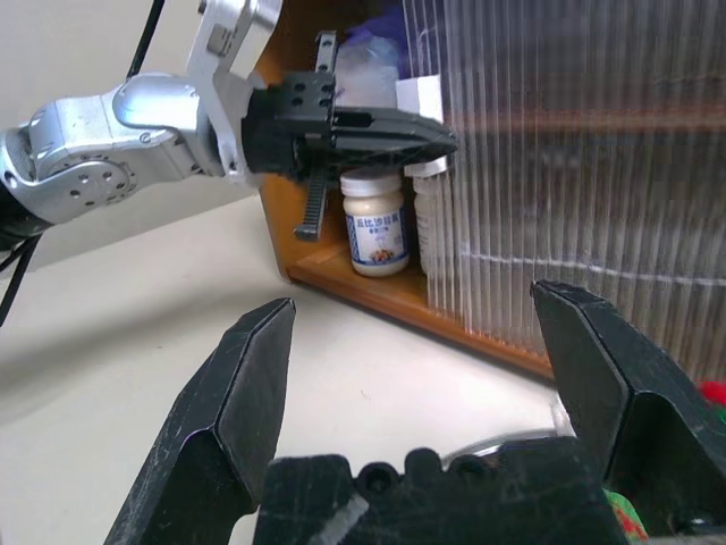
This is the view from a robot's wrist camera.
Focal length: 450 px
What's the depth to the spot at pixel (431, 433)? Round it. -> 0.25 meters
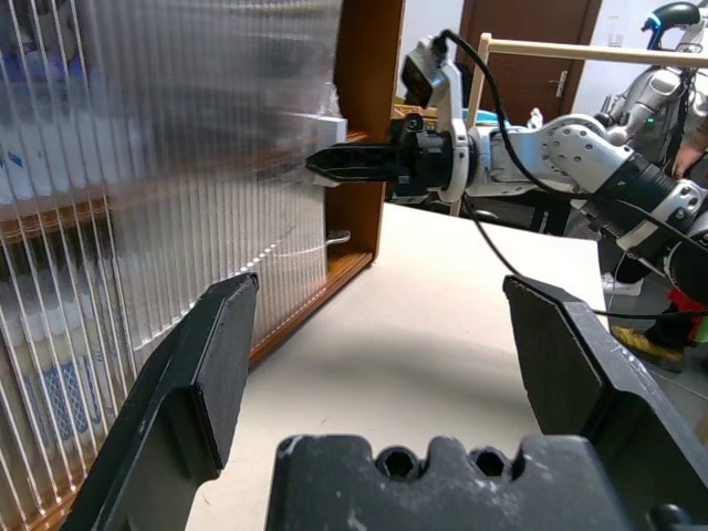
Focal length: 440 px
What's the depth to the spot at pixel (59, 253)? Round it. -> 0.20 meters
